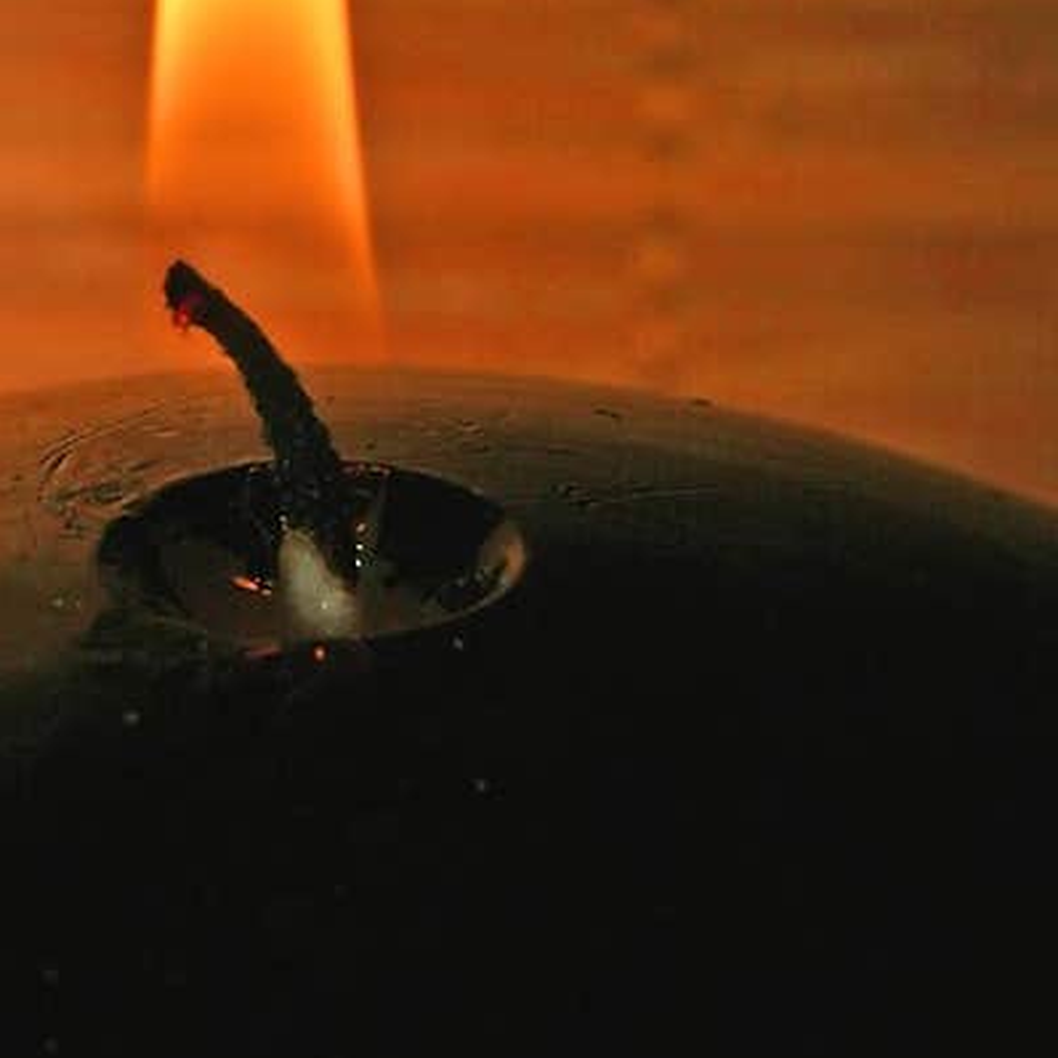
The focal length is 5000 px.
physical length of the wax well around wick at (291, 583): 0.014 meters.
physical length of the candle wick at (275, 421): 0.012 meters.
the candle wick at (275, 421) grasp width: 0.002 meters.
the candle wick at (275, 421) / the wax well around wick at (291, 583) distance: 0.007 meters.
